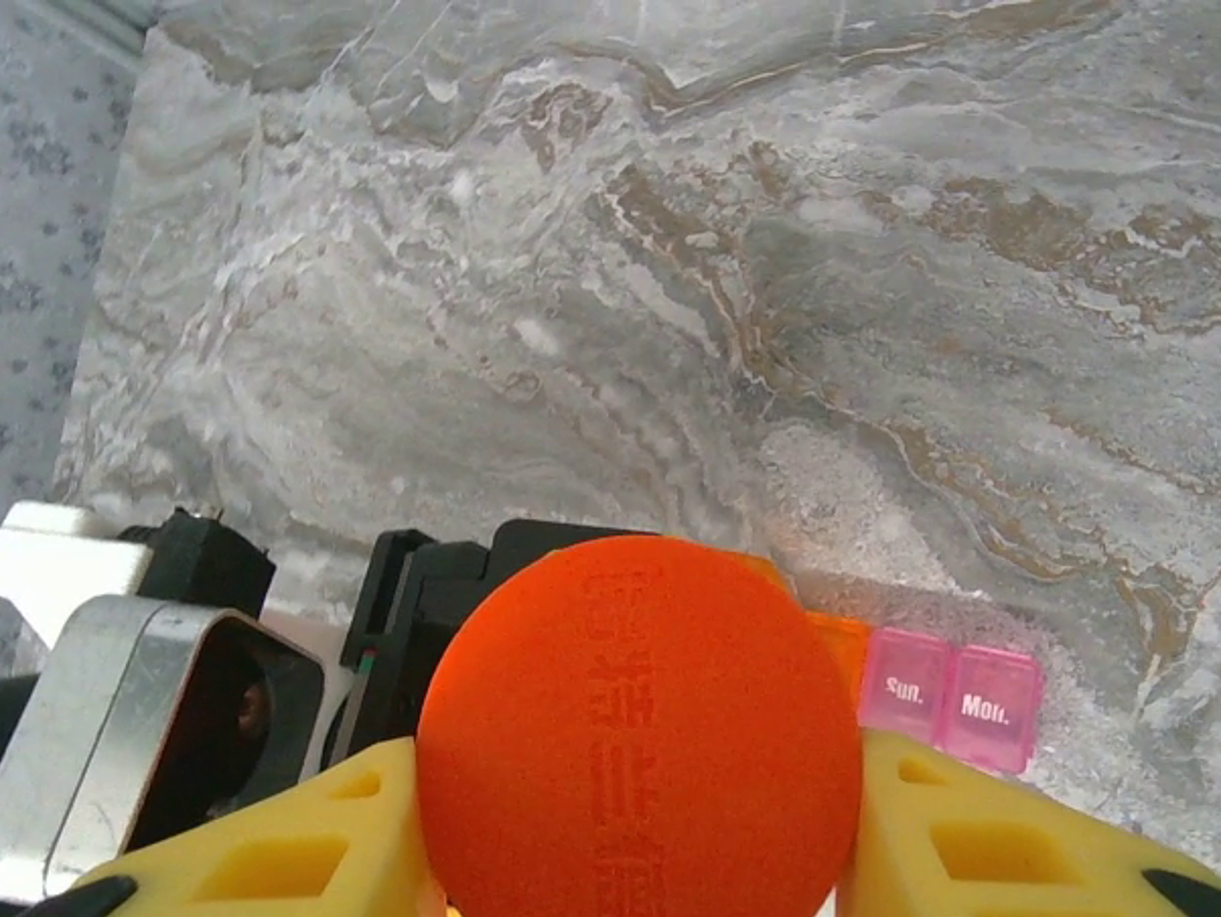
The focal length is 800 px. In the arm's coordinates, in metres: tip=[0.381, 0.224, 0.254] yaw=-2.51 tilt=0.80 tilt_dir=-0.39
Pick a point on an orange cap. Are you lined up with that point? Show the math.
Orange cap: pixel (637, 749)
Spot straight below the gripper: (634, 787)
Offset right in the image ≈ 0.007 m
Offset up in the image ≈ 0.006 m
Image right, in the arm's axes = (cos(yaw), sin(yaw)) = (cos(-2.51), sin(-2.51)) = (-0.807, -0.590)
Image up, in the arm's axes = (-sin(yaw), cos(yaw)) = (0.590, -0.807)
Move = offset right * image right + offset up * image up = 0.007 * (-0.807, -0.590) + 0.006 * (0.590, -0.807) = (-0.002, -0.009) m
Goal = tip + move = (0.381, 0.224) + (-0.002, -0.009) = (0.379, 0.215) m
Distance to move = sqrt((-0.002)^2 + (-0.009)^2) = 0.009 m
Lined up (within 0.02 m)? 0.009 < 0.02, so yes
